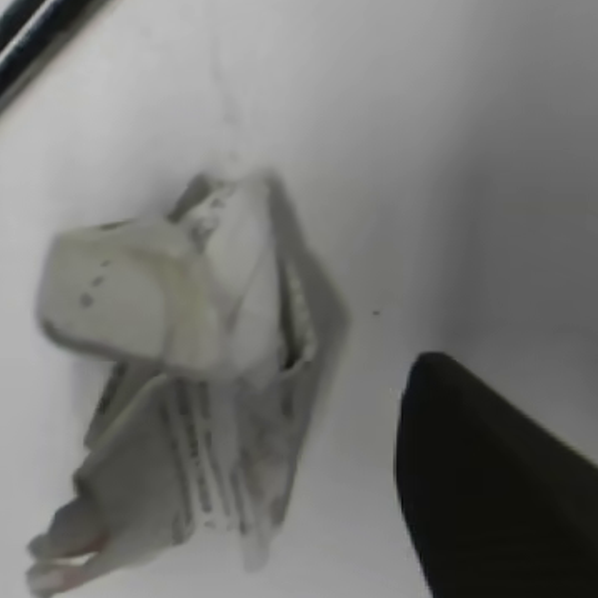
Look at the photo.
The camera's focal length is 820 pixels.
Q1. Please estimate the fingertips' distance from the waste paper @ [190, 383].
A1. That's about 0.7 centimeters.

